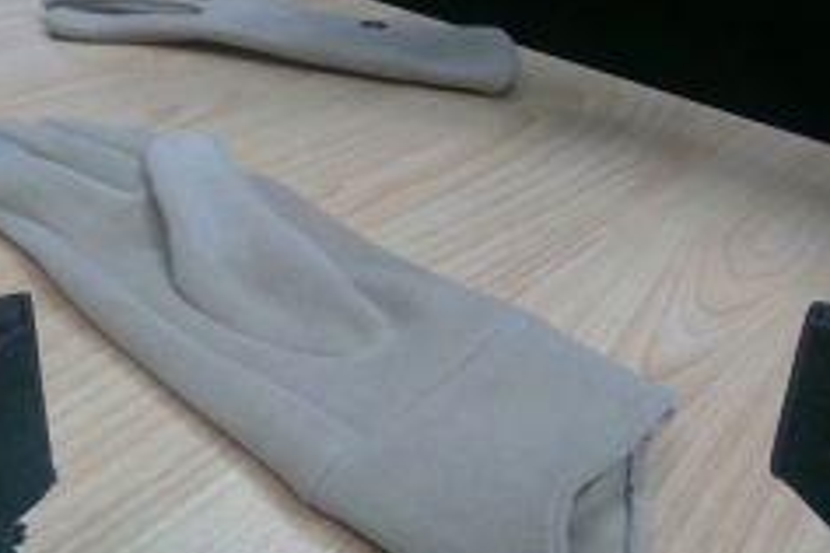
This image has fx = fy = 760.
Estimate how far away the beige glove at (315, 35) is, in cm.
40.0
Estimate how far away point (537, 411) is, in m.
0.183
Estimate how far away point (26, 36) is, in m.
0.392
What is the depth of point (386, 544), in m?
0.153
